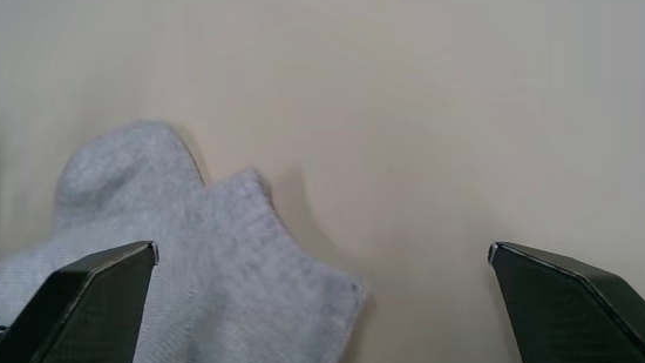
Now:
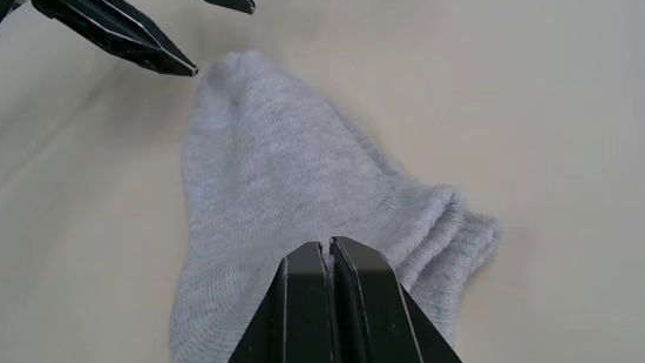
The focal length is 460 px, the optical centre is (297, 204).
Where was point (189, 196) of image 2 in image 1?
hidden
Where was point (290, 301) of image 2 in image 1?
on the gripper
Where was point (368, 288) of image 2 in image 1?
on the gripper
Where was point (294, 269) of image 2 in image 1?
on the gripper
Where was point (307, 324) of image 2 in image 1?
on the gripper
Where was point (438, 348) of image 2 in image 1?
on the gripper
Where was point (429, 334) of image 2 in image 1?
on the gripper
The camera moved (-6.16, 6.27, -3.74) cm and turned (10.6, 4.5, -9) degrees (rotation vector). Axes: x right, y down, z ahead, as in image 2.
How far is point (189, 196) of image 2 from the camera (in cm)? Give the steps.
In image 1: hidden, so can't triangulate
Estimated depth ≈ 20.5 cm
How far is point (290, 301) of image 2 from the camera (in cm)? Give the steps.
In image 1: it moves with the camera, so can't triangulate
Estimated depth ≈ 7.0 cm
